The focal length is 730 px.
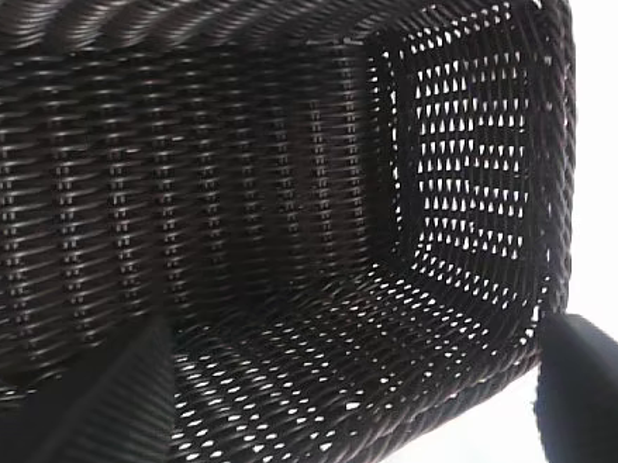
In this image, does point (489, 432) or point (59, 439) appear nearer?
point (59, 439)

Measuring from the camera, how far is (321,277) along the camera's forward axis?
1.194ft

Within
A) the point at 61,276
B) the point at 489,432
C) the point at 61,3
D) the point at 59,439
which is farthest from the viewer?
the point at 489,432

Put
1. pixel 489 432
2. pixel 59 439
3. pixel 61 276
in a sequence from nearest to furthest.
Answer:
1. pixel 59 439
2. pixel 61 276
3. pixel 489 432

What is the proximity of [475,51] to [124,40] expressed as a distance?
0.155m

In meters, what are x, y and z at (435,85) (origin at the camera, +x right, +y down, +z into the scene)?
(0.063, -0.072, 0.352)

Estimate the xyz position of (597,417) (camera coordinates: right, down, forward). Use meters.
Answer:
(0.042, 0.027, 0.104)

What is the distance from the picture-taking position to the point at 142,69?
290mm

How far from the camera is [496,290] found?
1.125 feet

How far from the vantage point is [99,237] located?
11.43 inches

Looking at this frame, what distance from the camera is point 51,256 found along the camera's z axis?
0.919 ft

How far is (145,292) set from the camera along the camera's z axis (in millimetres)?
305

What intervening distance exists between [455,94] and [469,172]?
3.8 cm

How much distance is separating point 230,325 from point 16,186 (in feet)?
0.348

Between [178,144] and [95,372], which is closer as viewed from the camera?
[95,372]

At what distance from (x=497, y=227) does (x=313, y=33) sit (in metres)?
0.124

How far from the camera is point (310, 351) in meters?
0.312

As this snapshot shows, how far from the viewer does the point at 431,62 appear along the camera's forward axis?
35.1 centimetres

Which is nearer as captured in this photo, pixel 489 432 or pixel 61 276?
pixel 61 276

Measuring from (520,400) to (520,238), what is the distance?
0.217 metres

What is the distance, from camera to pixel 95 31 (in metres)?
0.257

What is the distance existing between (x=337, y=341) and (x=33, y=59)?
0.538 feet

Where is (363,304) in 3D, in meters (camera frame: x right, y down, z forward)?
(0.027, 0.035, 0.350)
